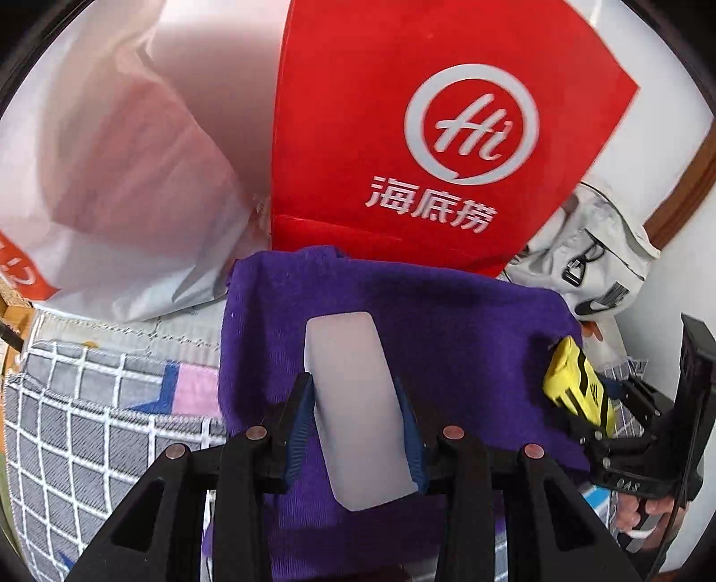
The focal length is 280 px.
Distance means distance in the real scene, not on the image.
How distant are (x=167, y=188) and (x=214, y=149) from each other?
4.7 centimetres

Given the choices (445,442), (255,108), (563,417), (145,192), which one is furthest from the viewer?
(563,417)

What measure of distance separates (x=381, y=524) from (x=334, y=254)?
19.1 cm

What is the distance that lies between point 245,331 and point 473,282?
18.9 cm

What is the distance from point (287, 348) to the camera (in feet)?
0.609

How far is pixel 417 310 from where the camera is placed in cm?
23.1

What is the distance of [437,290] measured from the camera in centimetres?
22.6

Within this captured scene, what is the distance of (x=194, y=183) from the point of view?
4.94 inches

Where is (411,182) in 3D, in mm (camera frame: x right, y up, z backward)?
(37, 82, -159)

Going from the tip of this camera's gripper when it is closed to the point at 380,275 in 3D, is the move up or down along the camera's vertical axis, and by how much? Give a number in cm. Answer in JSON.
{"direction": "up", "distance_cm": 6.2}

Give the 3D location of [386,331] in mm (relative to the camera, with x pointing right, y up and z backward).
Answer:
(26, -16, -216)

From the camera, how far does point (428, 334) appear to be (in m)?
0.225

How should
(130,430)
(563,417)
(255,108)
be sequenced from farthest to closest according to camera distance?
(563,417)
(255,108)
(130,430)

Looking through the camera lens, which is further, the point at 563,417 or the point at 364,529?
the point at 563,417

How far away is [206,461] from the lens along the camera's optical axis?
68 millimetres

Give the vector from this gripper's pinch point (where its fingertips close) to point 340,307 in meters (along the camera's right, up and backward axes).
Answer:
(-0.010, 0.037, -0.081)

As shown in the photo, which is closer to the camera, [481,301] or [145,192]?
[145,192]

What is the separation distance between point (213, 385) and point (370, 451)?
0.125 metres

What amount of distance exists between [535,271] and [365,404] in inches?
10.80

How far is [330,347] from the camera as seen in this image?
108 mm

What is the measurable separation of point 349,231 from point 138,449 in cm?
22.2

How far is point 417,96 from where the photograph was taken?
0.108 meters

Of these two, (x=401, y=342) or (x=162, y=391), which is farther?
(x=401, y=342)

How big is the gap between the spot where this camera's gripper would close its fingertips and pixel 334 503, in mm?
90

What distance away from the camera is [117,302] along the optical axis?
12.8 cm

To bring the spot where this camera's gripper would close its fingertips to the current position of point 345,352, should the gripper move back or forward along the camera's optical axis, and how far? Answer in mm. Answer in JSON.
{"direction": "back", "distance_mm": 23}

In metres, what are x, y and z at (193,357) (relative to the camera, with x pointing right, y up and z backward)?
(-0.115, -0.033, -0.171)
